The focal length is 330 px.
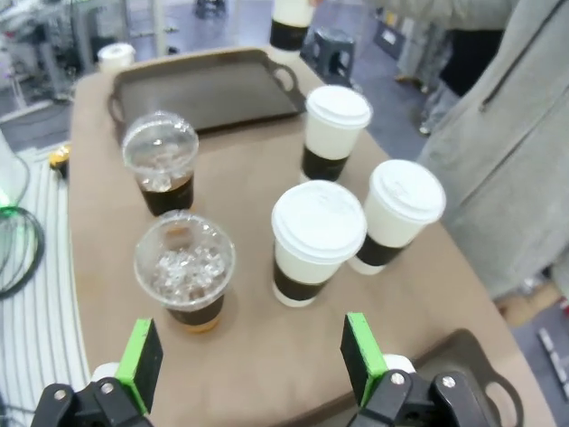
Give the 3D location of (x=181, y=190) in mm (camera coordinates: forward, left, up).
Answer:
(384, 125, 28)

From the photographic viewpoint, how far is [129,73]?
2.177 ft

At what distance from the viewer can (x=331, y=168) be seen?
19.03 inches

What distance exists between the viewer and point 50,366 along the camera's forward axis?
41.7 centimetres

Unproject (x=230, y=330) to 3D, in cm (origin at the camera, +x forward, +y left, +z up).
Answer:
(38.6, 6.7, -14.5)

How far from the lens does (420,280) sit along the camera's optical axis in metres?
0.464

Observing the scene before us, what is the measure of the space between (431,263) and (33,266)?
0.743m

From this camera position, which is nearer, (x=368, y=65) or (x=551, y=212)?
(x=551, y=212)

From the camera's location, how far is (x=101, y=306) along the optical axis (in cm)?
37.4

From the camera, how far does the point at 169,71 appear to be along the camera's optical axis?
707 mm

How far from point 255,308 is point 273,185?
0.698 feet

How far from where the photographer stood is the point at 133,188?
0.495m

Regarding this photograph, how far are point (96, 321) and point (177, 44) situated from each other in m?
2.930

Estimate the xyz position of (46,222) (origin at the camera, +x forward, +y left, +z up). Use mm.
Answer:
(585, 522, -17)

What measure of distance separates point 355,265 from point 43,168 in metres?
0.762

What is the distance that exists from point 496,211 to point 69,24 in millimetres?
2684

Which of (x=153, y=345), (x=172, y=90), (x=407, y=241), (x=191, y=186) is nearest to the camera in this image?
(x=153, y=345)

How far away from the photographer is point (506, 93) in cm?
42.0

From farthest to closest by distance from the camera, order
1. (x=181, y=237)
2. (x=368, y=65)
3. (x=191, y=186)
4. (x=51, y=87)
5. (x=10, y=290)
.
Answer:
(x=368, y=65) > (x=51, y=87) > (x=10, y=290) > (x=191, y=186) > (x=181, y=237)

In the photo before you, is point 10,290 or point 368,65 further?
point 368,65

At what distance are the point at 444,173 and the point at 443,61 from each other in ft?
8.306

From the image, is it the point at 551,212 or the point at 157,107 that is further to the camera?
the point at 157,107

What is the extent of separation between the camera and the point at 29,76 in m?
1.993
